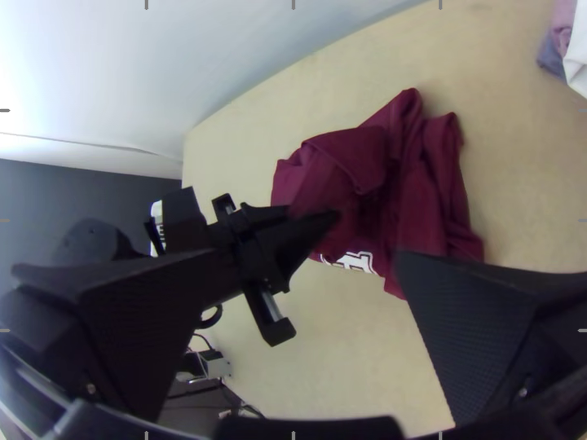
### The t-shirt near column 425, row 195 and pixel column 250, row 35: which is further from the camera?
pixel column 250, row 35

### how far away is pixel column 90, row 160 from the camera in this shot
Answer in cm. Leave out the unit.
118.9

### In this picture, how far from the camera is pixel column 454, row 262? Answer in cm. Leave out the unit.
7.0

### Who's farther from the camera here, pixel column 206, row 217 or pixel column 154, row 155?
pixel column 154, row 155

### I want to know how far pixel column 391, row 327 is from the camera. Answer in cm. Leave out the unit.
32.5

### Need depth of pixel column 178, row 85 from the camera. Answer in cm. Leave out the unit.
58.5

